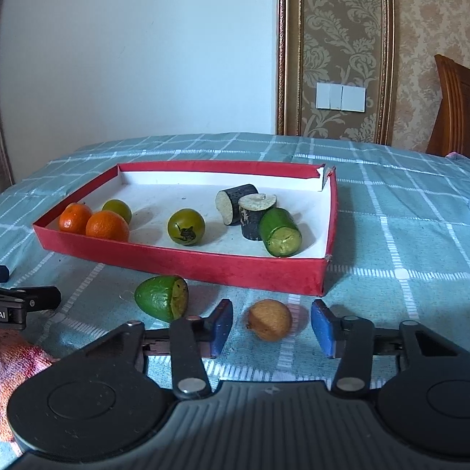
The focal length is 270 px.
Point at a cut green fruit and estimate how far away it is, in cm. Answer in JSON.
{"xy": [162, 298], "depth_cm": 15.6}
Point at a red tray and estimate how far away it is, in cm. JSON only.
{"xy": [201, 260], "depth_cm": 18.3}
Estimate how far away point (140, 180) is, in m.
0.365
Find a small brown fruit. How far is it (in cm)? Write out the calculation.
Position in the image: (269, 319)
Edges: (247, 320), (292, 320)
Apparent size = 292 - 247 = 45 px
Physical size ~ 2.7 cm
Depth = focal length * physical size / apparent size = 270 * 2.7 / 45 = 16.2 cm
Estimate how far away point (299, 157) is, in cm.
47.0
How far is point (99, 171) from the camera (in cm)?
44.4
